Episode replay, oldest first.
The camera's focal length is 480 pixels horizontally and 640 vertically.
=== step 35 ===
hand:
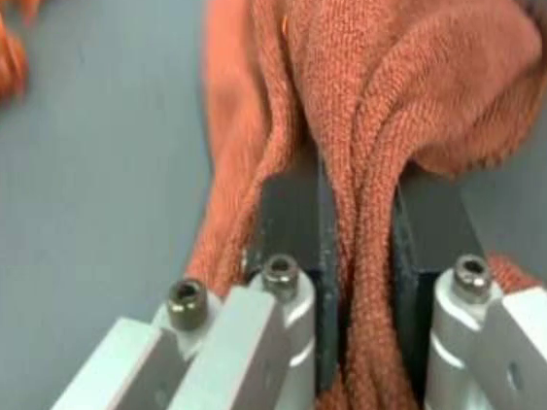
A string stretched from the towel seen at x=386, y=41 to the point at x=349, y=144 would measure 2.7 cm.
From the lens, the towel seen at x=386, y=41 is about 12.6 cm away.
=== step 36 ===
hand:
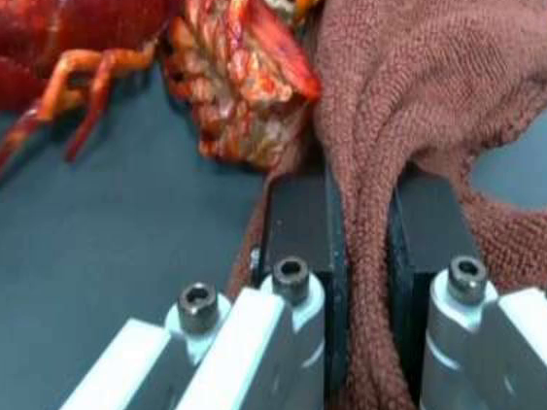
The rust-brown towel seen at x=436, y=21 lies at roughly 12.5 cm from the camera.
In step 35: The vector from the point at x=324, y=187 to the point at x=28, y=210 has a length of 13.2 cm.
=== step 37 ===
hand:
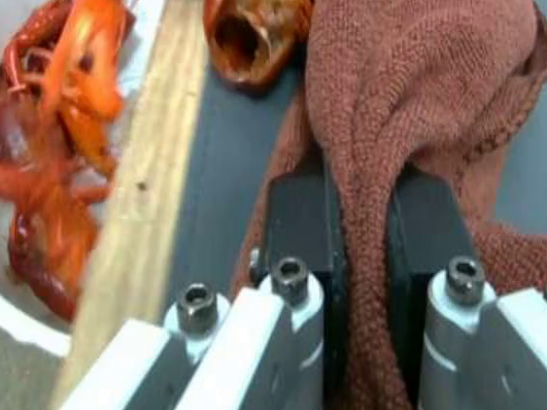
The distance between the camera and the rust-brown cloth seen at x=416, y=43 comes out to 12.6 cm.
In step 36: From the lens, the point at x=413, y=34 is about 12.3 cm away.
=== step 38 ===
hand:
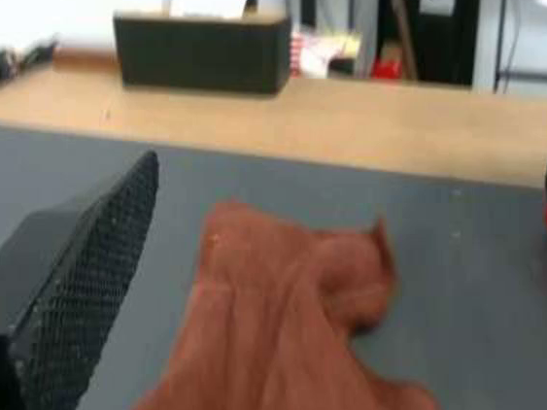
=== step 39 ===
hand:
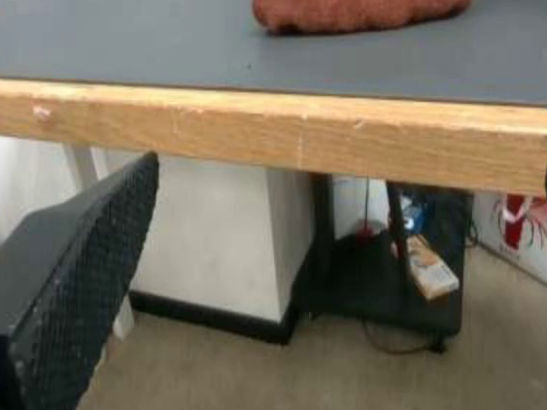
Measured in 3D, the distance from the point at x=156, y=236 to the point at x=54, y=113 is 98.9 cm.
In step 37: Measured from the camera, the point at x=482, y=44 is 13.4 cm away.
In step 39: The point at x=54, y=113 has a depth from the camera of 28.9 cm.
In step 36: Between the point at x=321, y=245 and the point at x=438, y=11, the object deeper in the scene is the point at x=438, y=11.
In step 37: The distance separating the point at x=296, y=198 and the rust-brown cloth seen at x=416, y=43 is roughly 4.9 cm.
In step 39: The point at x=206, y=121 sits 24.9 cm from the camera.
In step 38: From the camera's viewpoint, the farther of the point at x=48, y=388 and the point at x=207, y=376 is the point at x=207, y=376.
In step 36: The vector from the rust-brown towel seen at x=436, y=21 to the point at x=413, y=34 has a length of 0.8 cm.
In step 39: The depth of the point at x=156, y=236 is 125.9 cm.
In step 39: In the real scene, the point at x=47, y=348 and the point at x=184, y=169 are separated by 107.4 cm, point to point.
